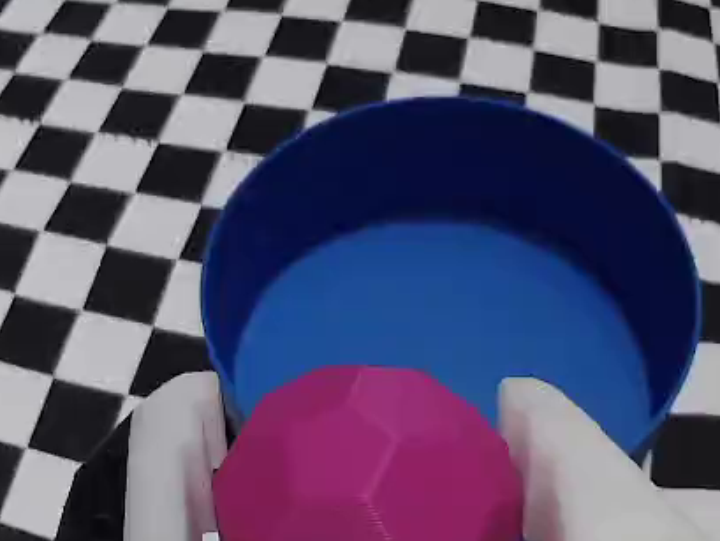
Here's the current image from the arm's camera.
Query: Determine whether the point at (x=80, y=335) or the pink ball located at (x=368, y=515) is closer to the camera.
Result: pink ball located at (x=368, y=515)
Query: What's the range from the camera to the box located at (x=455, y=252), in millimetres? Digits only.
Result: 244
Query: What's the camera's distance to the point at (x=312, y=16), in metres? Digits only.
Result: 0.304
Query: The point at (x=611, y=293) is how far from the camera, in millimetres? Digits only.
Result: 235
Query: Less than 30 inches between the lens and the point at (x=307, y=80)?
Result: yes
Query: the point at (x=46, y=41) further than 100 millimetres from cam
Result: yes
